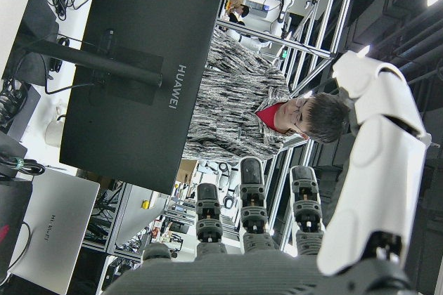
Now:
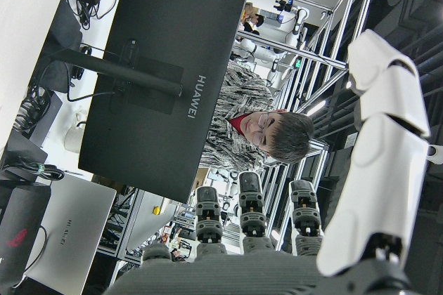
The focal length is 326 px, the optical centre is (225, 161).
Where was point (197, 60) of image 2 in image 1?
[177, 49]
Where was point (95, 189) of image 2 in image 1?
[78, 184]
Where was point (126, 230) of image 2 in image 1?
[114, 225]
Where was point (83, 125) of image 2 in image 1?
[63, 118]
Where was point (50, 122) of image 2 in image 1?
[28, 116]
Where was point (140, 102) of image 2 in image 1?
[120, 94]
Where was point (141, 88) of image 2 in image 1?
[121, 79]
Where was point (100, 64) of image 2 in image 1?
[77, 55]
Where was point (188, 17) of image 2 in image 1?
[166, 6]
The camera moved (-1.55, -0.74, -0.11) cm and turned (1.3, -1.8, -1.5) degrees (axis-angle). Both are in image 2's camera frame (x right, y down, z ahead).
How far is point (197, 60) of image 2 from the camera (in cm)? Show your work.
Match in image 1: (177, 49)
Lens distortion: small
Corrected for the turn = (177, 49) rotated by (-1.3, 1.8, 1.5) degrees = (191, 57)
Disparity in x = 191 - 197 = -6 px, too small to triangulate
Depth ≈ 79.7 cm
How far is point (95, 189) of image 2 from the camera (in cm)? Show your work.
Match in image 1: (78, 184)
Lens distortion: small
Corrected for the turn = (78, 184) rotated by (-1.3, 1.8, 1.5) degrees = (89, 187)
Disparity in x = 89 - 95 = -6 px, too small to triangulate
Depth ≈ 93.4 cm
